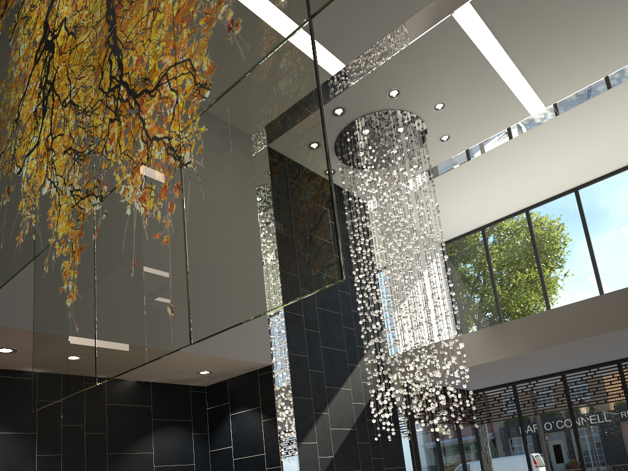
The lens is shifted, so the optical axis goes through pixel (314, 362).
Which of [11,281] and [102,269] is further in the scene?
[11,281]

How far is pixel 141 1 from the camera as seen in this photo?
156 centimetres

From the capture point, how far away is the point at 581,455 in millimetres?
8760

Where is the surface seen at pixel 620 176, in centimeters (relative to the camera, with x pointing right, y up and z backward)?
(512, 311, -883)

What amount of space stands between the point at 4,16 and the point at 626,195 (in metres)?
9.18

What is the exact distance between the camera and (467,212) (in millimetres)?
9753

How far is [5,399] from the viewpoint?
524 centimetres

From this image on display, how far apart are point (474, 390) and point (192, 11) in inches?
373

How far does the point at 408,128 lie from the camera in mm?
7219

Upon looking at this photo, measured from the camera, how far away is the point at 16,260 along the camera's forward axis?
2030mm

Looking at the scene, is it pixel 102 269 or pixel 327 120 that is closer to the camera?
pixel 102 269

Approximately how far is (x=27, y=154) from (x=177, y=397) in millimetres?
4890

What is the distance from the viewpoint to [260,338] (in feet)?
20.6

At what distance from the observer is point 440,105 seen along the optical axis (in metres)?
6.92

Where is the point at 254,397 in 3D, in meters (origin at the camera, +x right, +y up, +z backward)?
(-0.72, -0.42, -6.47)

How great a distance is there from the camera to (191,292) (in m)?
1.24

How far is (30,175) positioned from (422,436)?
7.35m

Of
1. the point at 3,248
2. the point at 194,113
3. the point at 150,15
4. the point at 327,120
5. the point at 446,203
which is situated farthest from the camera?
the point at 446,203

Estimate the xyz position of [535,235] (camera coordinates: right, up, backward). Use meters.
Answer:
(4.05, 2.32, -9.68)

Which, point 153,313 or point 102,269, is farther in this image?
point 102,269

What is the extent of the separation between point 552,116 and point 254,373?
17.8 feet

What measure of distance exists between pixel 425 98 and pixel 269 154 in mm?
6479

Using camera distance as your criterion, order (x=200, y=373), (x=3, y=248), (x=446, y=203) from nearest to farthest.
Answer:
(x=3, y=248) → (x=200, y=373) → (x=446, y=203)
